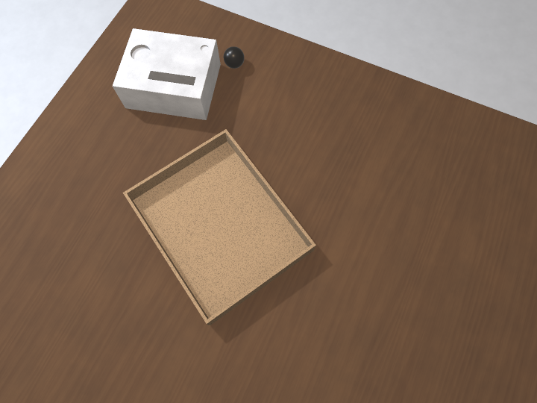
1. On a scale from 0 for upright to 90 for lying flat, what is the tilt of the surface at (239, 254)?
90 deg.
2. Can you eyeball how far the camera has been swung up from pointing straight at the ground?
20 deg.
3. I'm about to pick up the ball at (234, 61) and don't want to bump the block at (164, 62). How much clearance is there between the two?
8 millimeters.
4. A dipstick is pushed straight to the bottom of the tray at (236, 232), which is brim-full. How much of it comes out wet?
32 millimeters.
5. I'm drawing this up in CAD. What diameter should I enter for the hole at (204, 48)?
15 millimeters.
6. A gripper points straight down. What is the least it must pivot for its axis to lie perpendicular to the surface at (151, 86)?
0 deg.
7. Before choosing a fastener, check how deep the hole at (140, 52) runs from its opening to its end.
7 millimeters.
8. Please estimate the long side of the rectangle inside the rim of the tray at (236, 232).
244 millimeters.
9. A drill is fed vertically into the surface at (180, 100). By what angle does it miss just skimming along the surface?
0 deg.
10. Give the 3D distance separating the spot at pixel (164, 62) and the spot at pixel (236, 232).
326 millimeters.
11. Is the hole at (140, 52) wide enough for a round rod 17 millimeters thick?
Yes.
